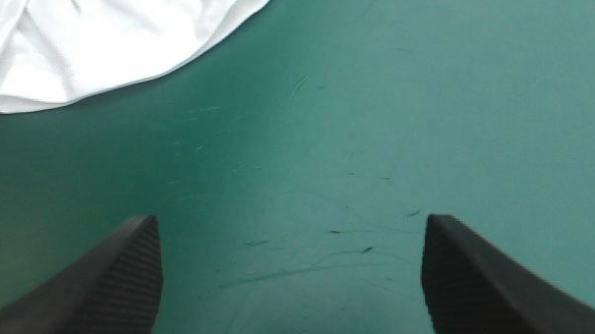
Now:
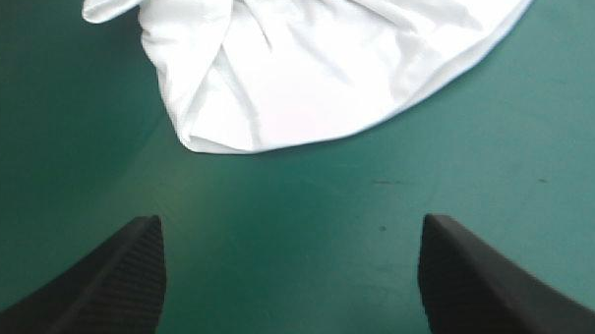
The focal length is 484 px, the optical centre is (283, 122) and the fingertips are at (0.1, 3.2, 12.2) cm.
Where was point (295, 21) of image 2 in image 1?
out of view
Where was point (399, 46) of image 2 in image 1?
out of view
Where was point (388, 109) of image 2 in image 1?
[195, 48]
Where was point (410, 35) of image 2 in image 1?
out of view
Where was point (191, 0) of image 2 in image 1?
out of view
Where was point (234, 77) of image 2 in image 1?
[42, 37]
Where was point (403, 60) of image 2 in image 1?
[203, 7]
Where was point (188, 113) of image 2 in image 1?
out of view
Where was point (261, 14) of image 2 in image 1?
out of view
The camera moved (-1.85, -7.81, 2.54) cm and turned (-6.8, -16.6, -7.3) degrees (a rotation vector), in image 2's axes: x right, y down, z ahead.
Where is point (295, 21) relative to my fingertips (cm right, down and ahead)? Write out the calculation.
Match in image 1: out of view, so can't triangulate
Depth by eye ≈ 31.6 cm
Right of the camera = (x - centre x) × depth / focal length = (295 - 283) × 31.6 / 484 = 0.8 cm
Down from the camera = (y - centre y) × depth / focal length = (21 - 122) × 31.6 / 484 = -6.6 cm
Offset = (right, down, depth) - fingertips = (0.8, -6.6, 31.6) - (0.1, 3.2, 12.2) = (0.7, -9.8, 19.4) cm
Between the fingers? no
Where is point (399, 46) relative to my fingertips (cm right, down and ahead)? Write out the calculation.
Match in image 1: out of view, so can't triangulate
Depth by eye ≈ 29.3 cm
Right of the camera = (x - centre x) × depth / focal length = (399 - 283) × 29.3 / 484 = 7.0 cm
Down from the camera = (y - centre y) × depth / focal length = (46 - 122) × 29.3 / 484 = -4.6 cm
Offset = (right, down, depth) - fingertips = (7.0, -4.6, 29.3) - (0.1, 3.2, 12.2) = (6.9, -7.8, 17.1) cm
Between the fingers? no
